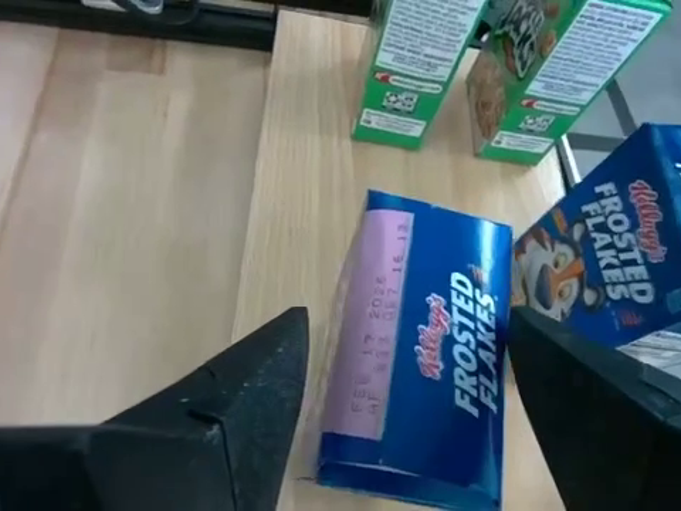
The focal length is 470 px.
1. Quick one: lateral offset from the jaws to the green cereal box seen at 559,44? Reply in plain English.
For the fingers to line up with the green cereal box seen at 559,44, the hand should shift 3.0 inches right.
2. Exercise: find the lateral displacement from the fingertips to the blue box seen at 414,399. Reply in plain English.
Centering the tool tip on the blue box seen at 414,399 calls for a sideways translation of 0.1 inches left.
3. how far ahead of the gripper tips is the green cereal box seen at 559,44 along its axis
Reply in plain English.
To be level with the green cereal box seen at 559,44, the gripper must still advance 5.6 inches.
